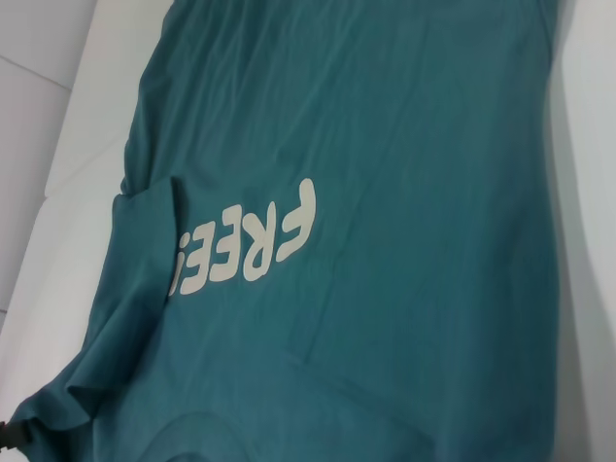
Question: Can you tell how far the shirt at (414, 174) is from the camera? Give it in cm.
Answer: ~29 cm

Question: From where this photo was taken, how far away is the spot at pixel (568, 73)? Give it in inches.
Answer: ~10 in

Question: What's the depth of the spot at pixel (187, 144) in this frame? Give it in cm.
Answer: ~53 cm

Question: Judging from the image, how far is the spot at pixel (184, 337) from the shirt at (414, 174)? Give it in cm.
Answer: ~22 cm

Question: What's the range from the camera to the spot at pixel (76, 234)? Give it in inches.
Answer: ~28 in

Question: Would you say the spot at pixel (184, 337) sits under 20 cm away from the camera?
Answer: No

